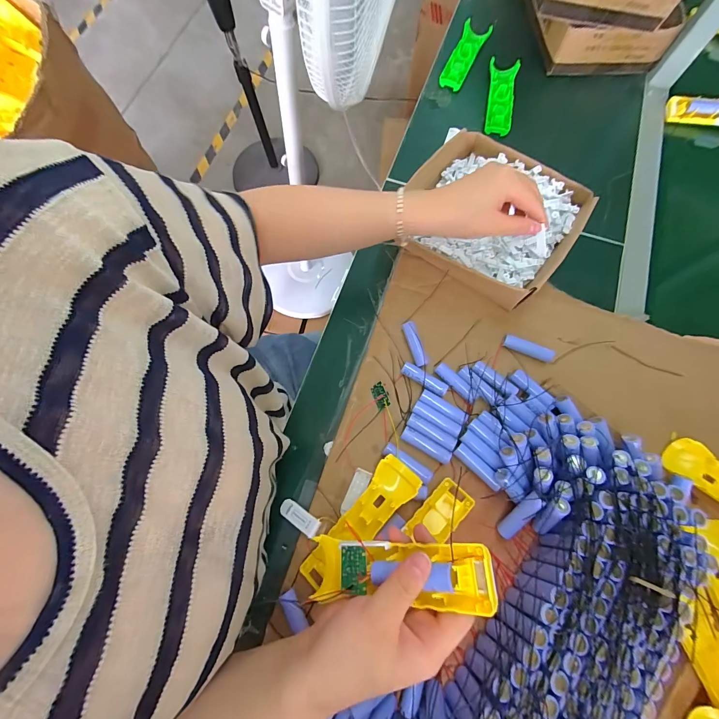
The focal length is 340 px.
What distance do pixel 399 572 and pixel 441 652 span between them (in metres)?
0.056

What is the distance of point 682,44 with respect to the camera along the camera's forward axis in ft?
1.915

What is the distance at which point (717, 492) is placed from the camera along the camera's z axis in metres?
0.404

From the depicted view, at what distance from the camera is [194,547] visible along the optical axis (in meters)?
0.231

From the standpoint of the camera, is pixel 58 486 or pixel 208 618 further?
pixel 208 618

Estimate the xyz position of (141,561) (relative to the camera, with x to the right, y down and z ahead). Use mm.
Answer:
(-129, 120, 199)

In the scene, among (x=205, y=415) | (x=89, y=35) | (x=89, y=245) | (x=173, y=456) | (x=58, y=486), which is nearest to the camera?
(x=58, y=486)

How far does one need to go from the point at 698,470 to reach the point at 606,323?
0.693 ft

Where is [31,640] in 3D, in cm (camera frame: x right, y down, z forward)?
(-14.8, 12.7, 15.2)

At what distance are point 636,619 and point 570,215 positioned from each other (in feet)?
1.627

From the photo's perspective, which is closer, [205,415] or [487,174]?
[205,415]

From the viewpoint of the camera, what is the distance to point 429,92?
63.2 centimetres

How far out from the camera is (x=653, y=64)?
0.629 m

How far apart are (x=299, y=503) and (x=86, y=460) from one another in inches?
11.06

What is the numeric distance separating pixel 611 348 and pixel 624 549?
263 millimetres

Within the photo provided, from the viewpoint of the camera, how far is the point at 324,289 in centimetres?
118.3

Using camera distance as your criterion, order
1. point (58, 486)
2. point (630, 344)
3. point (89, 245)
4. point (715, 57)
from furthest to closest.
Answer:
point (715, 57), point (630, 344), point (89, 245), point (58, 486)

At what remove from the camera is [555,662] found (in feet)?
0.999

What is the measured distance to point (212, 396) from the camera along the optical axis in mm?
267

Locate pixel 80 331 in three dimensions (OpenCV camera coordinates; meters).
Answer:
(-0.156, -0.016, 0.188)

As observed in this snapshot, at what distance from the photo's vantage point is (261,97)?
1382 millimetres

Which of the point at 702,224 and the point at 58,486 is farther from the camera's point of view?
the point at 702,224

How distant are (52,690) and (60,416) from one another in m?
0.128
